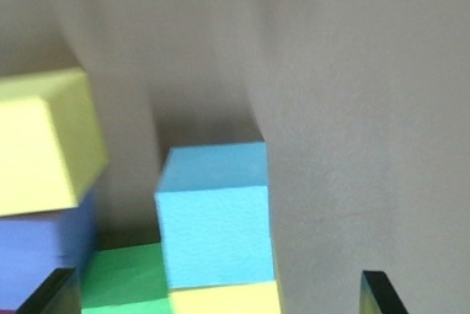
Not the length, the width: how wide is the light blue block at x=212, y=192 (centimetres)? 5.3 centimeters
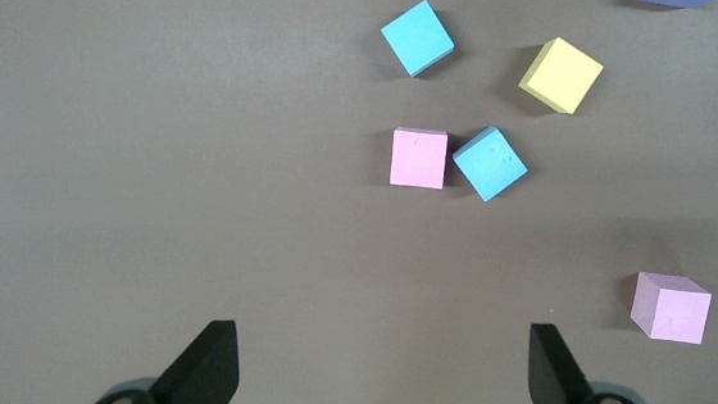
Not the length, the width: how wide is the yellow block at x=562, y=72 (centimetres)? 6.6 centimeters
